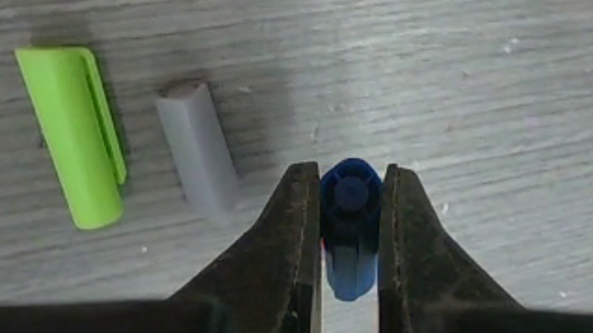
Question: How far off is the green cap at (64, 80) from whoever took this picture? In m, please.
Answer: About 0.150 metres

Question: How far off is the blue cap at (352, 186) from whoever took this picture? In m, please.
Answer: About 0.131 metres

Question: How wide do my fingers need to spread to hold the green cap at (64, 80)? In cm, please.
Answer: About 1.4 centimetres

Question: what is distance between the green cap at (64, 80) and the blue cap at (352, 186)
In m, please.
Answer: About 0.066 metres

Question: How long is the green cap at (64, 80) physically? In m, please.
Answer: About 0.040 metres

